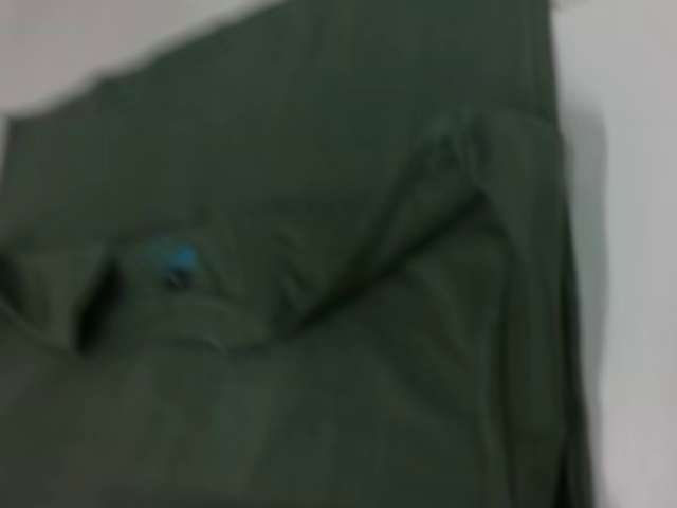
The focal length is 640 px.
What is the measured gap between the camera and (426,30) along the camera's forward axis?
0.381m

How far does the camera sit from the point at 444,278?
1.011 ft

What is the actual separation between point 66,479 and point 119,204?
19.6cm

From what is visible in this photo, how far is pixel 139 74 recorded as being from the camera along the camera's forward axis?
0.544 metres

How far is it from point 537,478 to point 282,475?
126 mm

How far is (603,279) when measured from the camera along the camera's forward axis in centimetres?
27.0

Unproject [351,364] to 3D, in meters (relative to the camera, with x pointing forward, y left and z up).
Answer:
(0.320, -0.003, -0.054)

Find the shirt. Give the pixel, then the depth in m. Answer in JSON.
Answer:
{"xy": [316, 369], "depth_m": 0.331}

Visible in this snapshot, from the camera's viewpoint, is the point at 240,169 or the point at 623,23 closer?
the point at 623,23

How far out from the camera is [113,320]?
0.436 metres

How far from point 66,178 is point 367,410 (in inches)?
14.49

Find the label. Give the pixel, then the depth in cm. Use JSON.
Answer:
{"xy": [174, 257], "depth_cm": 42.6}

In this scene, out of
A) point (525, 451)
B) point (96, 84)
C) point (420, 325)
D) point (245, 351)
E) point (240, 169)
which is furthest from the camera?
point (96, 84)

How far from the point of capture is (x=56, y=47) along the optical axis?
25.84 inches

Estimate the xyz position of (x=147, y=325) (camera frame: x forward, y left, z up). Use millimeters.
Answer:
(415, 127, -45)

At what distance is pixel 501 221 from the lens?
29.6 centimetres

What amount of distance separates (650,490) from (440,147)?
17.5 cm

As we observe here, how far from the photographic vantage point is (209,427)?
1.166 feet

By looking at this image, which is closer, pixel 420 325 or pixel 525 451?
pixel 525 451
